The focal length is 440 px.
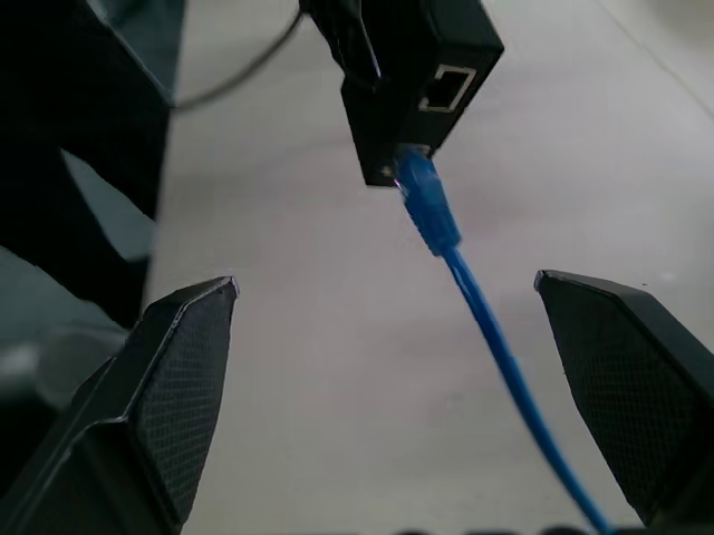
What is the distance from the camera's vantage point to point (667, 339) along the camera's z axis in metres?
0.07

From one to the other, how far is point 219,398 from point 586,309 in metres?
0.07

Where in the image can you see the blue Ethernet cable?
[491, 336]

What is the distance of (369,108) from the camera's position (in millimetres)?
129

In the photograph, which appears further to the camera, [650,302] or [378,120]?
[378,120]

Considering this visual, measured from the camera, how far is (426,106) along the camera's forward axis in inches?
4.44

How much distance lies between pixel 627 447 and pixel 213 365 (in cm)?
7.4

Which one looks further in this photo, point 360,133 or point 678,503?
point 360,133

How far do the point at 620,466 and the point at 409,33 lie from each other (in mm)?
101

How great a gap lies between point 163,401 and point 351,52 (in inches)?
4.16

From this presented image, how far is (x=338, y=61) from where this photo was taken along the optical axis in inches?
5.11

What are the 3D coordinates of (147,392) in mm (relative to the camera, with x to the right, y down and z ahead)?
(-28, 17, 60)

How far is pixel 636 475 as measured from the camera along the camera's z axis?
68 millimetres

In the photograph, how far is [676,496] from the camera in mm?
61

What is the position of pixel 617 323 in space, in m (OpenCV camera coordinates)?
(0.045, 0.010, 0.074)

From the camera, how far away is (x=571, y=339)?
8.8 centimetres

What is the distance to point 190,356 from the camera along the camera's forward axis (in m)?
0.07

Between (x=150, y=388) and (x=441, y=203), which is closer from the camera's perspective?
(x=150, y=388)
